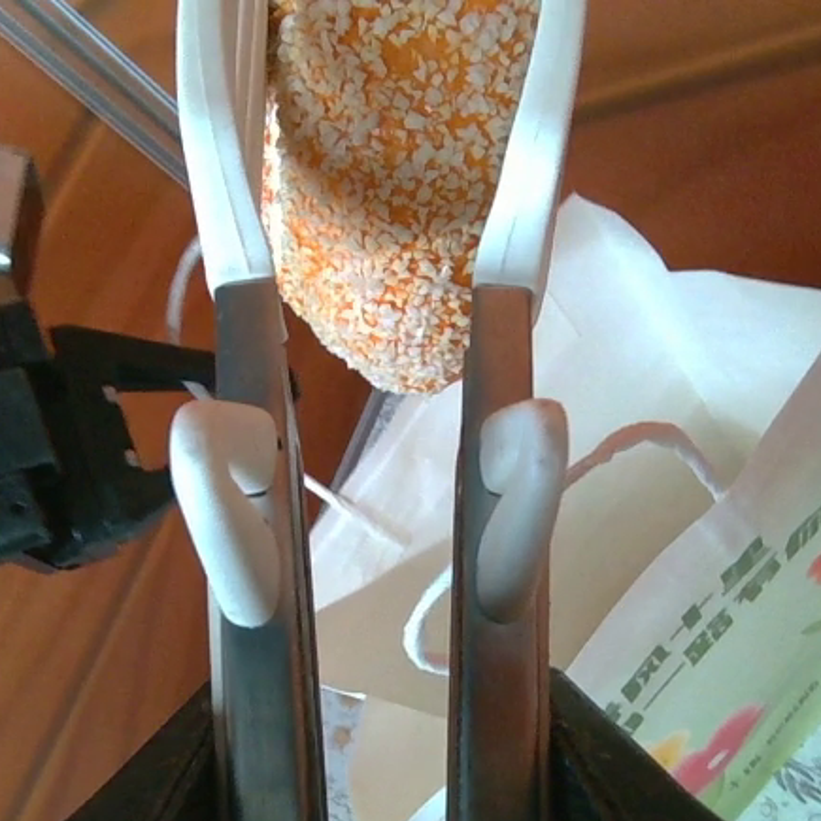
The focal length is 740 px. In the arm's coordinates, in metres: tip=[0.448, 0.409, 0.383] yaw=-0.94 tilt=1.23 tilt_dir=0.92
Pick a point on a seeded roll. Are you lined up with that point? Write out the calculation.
Seeded roll: pixel (391, 191)
Where the gripper would land, going straight down: (382, 706)
Offset right in the image ~ 0.022 m
Offset up in the image ~ 0.069 m
Image right, in the arm's axes = (cos(yaw), sin(yaw)) = (cos(-0.94), sin(-0.94)) = (0.590, -0.808)
Image up, in the arm's axes = (-sin(yaw), cos(yaw)) = (0.808, 0.590)
Move = offset right * image right + offset up * image up = 0.022 * (0.590, -0.808) + 0.069 * (0.808, 0.590) = (0.069, 0.023) m
Target = tip + move = (0.448, 0.409) + (0.069, 0.023) = (0.517, 0.432) m
Distance to move = sqrt(0.069**2 + 0.023**2) = 0.073 m
Lined up (within 0.02 m)? 0.073 >= 0.02, so no
